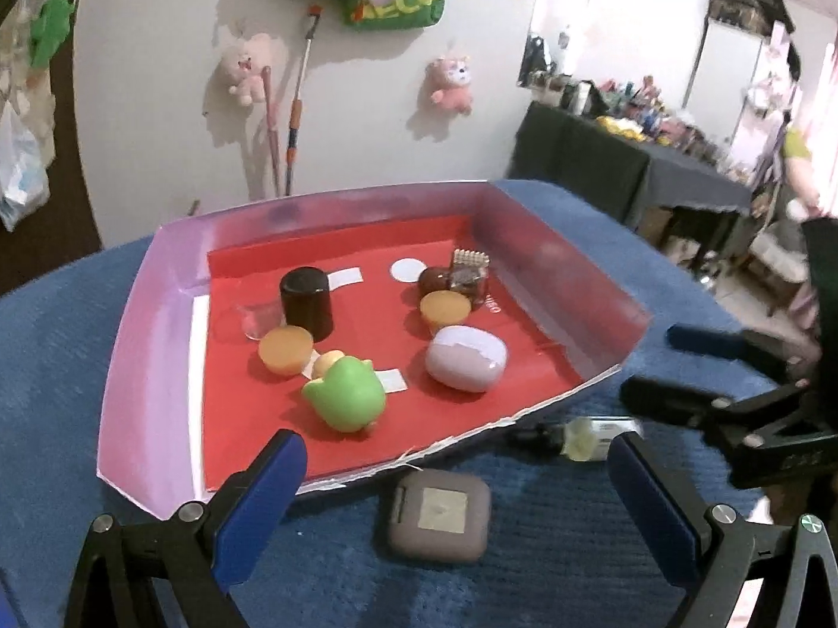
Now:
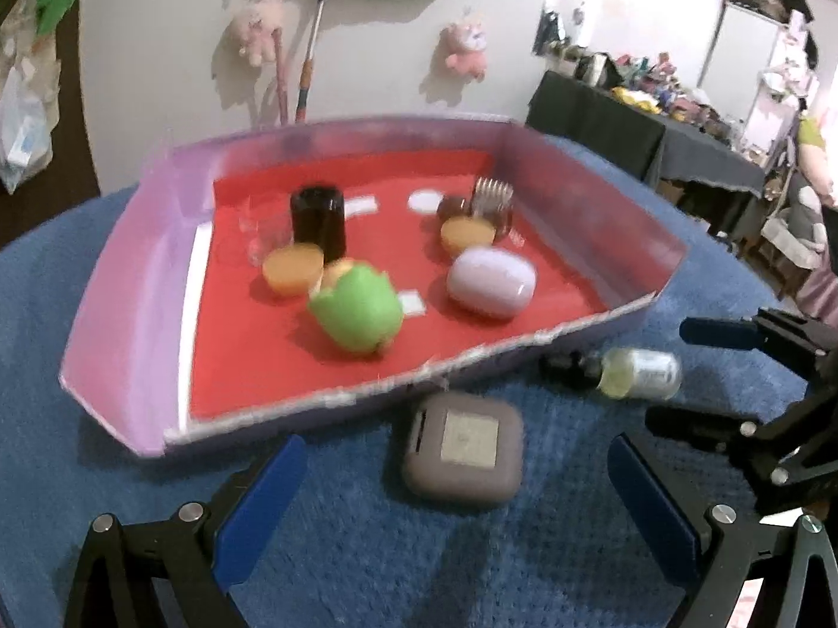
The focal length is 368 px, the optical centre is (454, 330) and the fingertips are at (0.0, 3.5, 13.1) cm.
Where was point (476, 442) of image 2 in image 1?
[448, 513]
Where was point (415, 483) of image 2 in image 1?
[398, 547]
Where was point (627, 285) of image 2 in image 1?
[596, 348]
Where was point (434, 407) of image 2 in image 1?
[413, 484]
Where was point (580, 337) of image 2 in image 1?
[546, 409]
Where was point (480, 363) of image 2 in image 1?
[451, 447]
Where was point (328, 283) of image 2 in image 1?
[319, 373]
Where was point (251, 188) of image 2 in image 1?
[242, 260]
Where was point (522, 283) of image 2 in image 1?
[493, 361]
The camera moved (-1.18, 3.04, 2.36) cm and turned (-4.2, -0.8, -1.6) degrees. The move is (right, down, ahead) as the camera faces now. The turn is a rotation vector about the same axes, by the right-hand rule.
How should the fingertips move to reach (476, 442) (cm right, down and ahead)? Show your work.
Match in image 1: (448, 513)
Lens distortion: too large to triangulate
Estimated depth ≈ 14.5 cm
Right of the camera ≈ 0.9 cm
Down from the camera ≈ 4.6 cm
Offset = (right, down, depth) - fingertips = (0.9, 4.6, 14.5) - (0.0, 3.5, 13.1) = (0.9, 1.1, 1.4) cm
Would the fingertips close on that exact spot? maybe
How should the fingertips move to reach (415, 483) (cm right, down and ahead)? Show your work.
Match in image 1: (398, 547)
Lens distortion: too large to triangulate
Estimated depth ≈ 13.3 cm
Right of the camera ≈ -1.5 cm
Down from the camera ≈ 5.9 cm
Offset = (right, down, depth) - fingertips = (-1.5, 5.9, 13.3) - (0.0, 3.5, 13.1) = (-1.5, 2.4, 0.2) cm
Would the fingertips close on that exact spot? no
